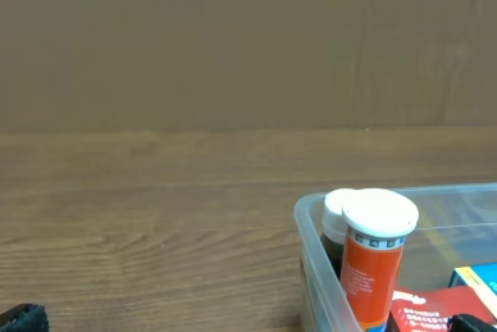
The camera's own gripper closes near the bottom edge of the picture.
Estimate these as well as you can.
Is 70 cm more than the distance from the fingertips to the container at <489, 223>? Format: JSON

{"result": true}

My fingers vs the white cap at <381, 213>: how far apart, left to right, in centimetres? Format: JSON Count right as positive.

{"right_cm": 6.3}

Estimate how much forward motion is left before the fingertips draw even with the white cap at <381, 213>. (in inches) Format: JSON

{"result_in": 3.7}

